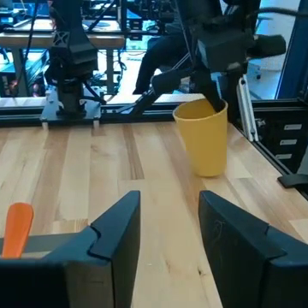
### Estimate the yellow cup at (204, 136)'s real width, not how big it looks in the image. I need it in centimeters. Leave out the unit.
7

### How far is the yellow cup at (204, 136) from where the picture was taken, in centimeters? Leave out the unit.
40

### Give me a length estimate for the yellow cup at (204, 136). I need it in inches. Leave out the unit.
5

